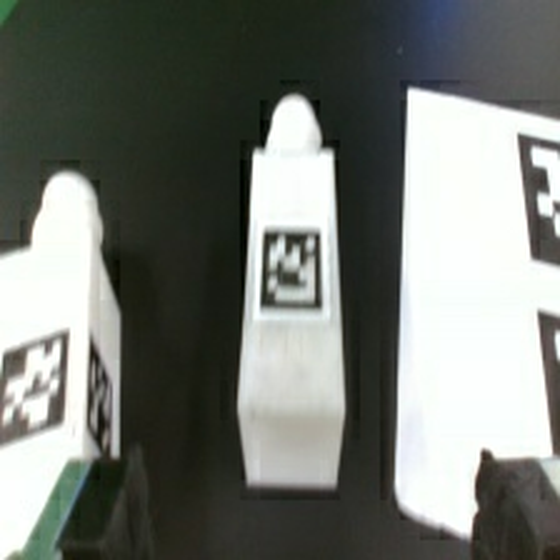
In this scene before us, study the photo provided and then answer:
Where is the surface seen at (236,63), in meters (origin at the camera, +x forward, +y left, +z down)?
(0.217, 0.026, -0.066)

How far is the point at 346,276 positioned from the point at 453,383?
4.7cm

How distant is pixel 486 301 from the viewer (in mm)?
158

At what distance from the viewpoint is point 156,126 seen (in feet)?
0.656

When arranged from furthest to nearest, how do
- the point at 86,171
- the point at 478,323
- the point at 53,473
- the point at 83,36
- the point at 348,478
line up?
1. the point at 83,36
2. the point at 86,171
3. the point at 478,323
4. the point at 348,478
5. the point at 53,473

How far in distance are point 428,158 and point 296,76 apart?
7.3 cm

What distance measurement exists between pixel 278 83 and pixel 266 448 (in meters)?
0.126

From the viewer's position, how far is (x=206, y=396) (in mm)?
146

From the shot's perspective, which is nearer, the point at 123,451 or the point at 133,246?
the point at 123,451

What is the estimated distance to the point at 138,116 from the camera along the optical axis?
0.202 m

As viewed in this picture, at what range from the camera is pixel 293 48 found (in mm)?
221

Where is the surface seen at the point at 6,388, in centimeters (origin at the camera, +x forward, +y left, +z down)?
(11.7, 8.2, 1.9)

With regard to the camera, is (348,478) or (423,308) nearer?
(348,478)

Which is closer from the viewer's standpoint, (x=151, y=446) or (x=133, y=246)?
(x=151, y=446)

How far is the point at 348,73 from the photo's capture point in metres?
0.213

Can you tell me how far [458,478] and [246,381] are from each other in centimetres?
7.5

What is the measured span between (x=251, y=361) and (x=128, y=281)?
0.076 m

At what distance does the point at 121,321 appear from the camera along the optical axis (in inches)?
6.22

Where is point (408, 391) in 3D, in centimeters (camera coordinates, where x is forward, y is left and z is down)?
(14.5, -4.6, 2.4)

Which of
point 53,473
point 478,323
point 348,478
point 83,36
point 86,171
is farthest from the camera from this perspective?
point 83,36

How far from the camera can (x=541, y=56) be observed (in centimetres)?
21.6

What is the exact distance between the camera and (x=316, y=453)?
120mm

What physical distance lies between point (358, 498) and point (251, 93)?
129 millimetres
